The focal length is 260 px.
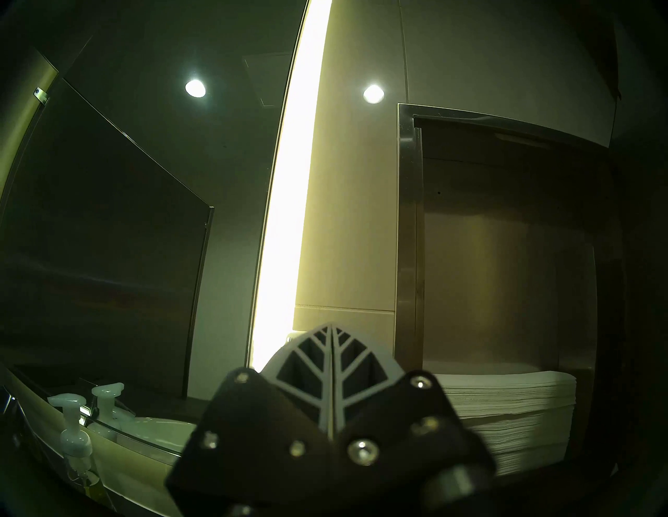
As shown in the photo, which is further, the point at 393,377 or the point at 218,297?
the point at 218,297

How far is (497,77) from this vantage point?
37.0 cm

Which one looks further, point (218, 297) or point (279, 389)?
point (218, 297)

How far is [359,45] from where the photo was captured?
1.278 feet

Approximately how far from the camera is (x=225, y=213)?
117.6 centimetres

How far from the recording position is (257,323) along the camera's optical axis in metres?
0.279

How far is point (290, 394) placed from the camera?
0.247 feet

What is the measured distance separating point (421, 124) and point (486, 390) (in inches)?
14.72

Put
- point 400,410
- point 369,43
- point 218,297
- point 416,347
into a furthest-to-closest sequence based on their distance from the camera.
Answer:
1. point 218,297
2. point 369,43
3. point 416,347
4. point 400,410

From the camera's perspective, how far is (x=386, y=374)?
0.083 metres

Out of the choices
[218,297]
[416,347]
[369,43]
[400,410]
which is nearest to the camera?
[400,410]

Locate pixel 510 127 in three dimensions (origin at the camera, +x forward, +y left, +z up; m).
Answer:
(0.343, -0.271, 0.203)

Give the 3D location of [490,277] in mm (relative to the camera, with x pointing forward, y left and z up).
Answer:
(404, -262, -30)

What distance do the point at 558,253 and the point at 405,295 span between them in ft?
1.130

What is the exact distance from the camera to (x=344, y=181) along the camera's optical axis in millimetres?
339

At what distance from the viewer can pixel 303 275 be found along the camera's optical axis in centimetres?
31.7

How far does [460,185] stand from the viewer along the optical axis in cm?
43.1

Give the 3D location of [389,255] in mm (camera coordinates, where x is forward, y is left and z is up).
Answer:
(316, -71, 5)

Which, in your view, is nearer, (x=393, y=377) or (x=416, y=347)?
(x=393, y=377)

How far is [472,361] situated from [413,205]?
0.273 metres

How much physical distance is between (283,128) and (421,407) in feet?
1.096

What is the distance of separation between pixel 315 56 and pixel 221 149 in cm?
101.8

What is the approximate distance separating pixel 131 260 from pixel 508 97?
1.011m
